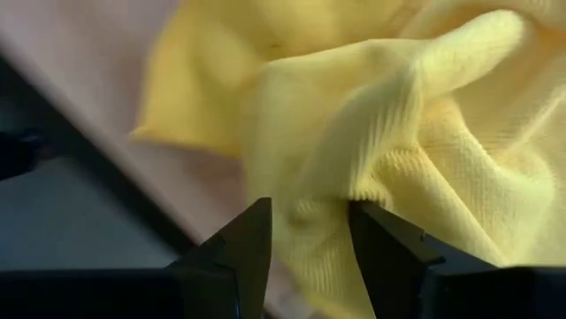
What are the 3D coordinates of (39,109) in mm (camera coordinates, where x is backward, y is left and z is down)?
(-146, 128, -26)

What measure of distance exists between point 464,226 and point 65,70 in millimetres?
192

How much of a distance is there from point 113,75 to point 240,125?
0.068m

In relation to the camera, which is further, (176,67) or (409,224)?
(176,67)

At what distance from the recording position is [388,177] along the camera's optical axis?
10.7cm

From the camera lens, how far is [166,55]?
0.129 meters

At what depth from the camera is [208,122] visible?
147mm

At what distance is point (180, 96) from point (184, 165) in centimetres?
4.4

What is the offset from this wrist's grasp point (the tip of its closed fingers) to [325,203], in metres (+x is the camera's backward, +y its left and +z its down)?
(0.000, -0.004, -0.002)

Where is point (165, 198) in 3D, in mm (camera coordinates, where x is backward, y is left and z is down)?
(-172, 73, 23)

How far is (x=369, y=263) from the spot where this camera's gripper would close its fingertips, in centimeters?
2.9

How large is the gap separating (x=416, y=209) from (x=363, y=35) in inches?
3.23

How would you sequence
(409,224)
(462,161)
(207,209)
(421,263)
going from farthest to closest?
1. (207,209)
2. (462,161)
3. (409,224)
4. (421,263)

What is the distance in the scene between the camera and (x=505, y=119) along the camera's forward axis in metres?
0.127

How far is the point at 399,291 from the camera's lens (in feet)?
0.229

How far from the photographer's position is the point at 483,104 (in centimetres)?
12.8

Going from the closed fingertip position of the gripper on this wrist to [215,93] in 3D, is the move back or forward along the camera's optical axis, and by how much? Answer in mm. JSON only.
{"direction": "forward", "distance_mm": 32}

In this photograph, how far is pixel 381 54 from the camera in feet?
0.388

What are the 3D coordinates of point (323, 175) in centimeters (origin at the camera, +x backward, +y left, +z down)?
(-10.5, -1.3, 0.6)

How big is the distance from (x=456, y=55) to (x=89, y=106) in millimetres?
170

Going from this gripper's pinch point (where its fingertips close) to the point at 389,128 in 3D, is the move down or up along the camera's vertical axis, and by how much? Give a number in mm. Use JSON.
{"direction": "up", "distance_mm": 30}

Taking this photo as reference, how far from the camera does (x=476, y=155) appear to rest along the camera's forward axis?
115 mm

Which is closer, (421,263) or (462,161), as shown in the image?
(421,263)

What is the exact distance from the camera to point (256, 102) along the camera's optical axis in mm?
134

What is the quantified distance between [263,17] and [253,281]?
10.7 centimetres

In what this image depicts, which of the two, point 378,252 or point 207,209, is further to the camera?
point 207,209

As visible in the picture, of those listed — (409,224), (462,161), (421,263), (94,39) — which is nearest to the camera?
(421,263)
